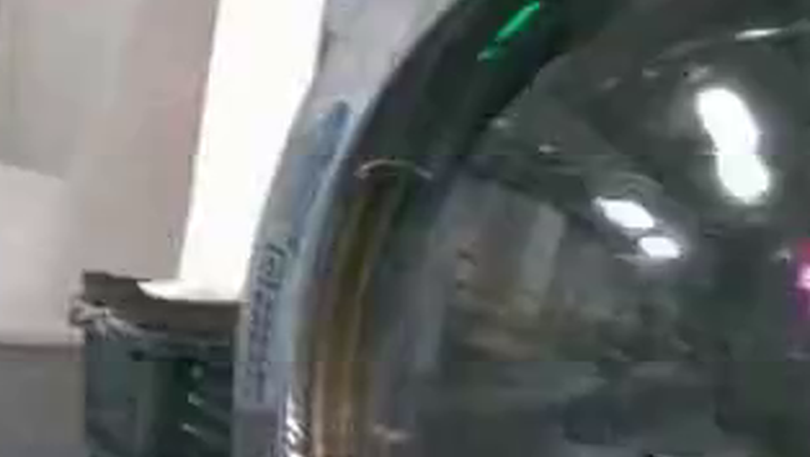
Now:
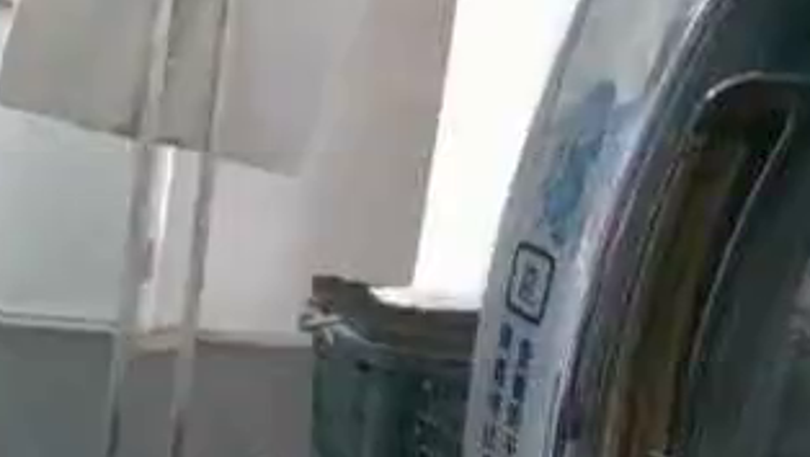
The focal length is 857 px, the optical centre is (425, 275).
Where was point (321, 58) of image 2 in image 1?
[89, 68]
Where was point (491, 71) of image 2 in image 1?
[252, 82]
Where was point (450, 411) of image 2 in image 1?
[216, 392]
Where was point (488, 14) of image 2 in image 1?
[249, 29]
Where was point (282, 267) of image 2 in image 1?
[43, 265]
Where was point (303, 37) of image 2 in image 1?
[71, 48]
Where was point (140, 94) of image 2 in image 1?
out of view
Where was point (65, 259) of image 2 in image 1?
out of view
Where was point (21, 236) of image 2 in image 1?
out of view
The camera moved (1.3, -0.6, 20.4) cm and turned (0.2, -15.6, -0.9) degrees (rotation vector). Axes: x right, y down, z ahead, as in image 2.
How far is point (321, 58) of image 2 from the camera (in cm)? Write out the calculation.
In image 1: (89, 68)
Lens distortion: small
Corrected for the turn = (89, 68) rotated by (-0.2, 15.6, 0.9) degrees = (341, 81)
Parallax in y = 81 − 58 = 23 px
Pixels from centre = 81 − 275 = -194 px
Depth = (focal length × move down − pixels from centre × move ahead) / parallax = (857 × (-0.6) − (-194) × 20.4) / 23 = (-514.2 − (-3957.6)) / 23 = 3443.4 / 23 = 149.7 cm
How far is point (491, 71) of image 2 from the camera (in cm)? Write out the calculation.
In image 1: (252, 82)
Lens distortion: small
Corrected for the turn = (252, 82) rotated by (-0.2, 15.6, 0.9) degrees = (491, 88)
Parallax in y = 88 − 71 = 17 px
Pixels from centre = 88 − 275 = -187 px
Depth = (focal length × move down − pixels from centre × move ahead) / parallax = (857 × (-0.6) − (-187) × 20.4) / 17 = (-514.2 − (-3814.8)) / 17 = 3300.6 / 17 = 194.2 cm
